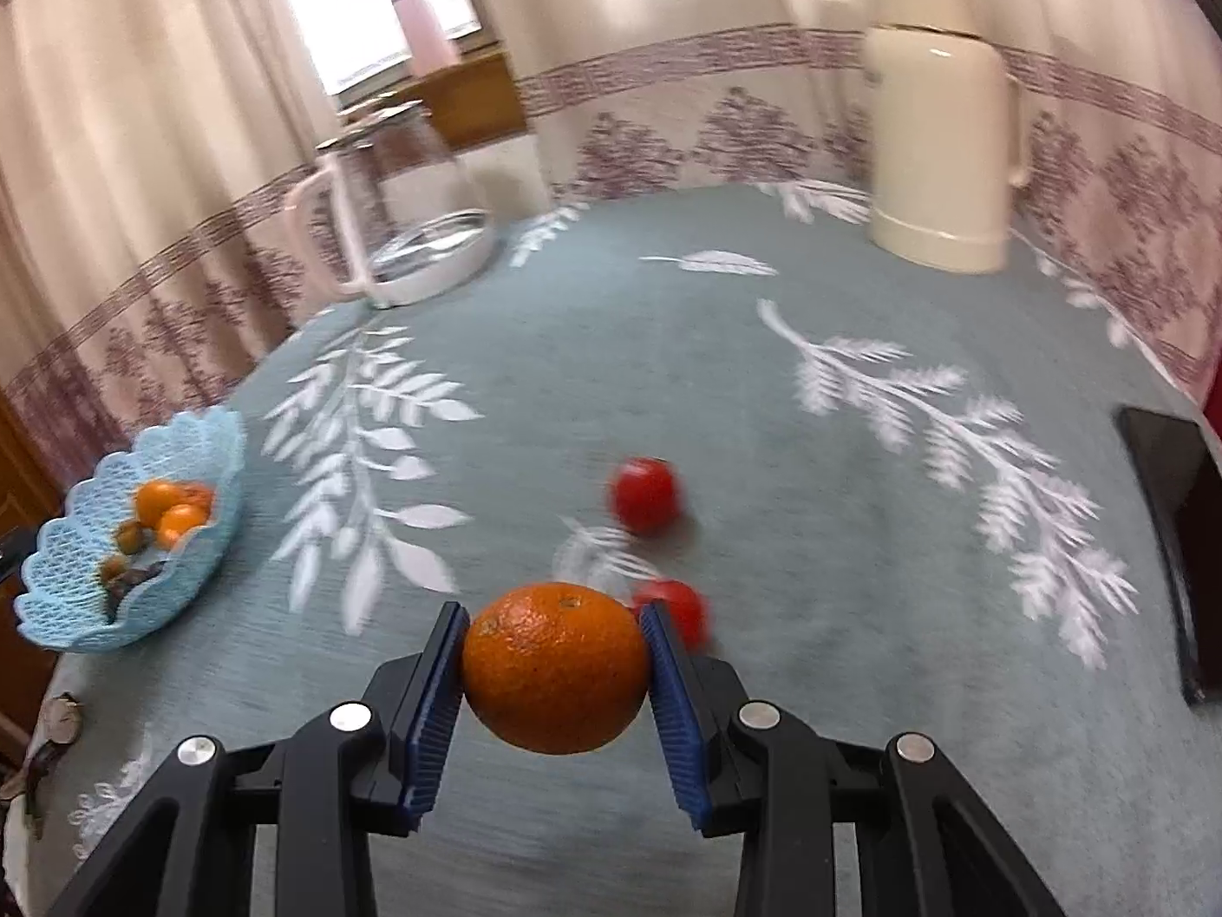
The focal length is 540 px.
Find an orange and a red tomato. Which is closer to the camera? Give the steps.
Orange: at (557, 667), depth ≈ 9.6 cm
Red tomato: at (643, 491), depth ≈ 20.4 cm
Comparison: 9.6 < 20.4
Closer: orange
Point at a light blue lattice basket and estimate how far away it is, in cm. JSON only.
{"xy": [195, 441], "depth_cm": 34.1}
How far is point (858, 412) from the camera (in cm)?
22.3
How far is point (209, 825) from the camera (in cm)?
4.9
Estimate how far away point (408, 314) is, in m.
0.46
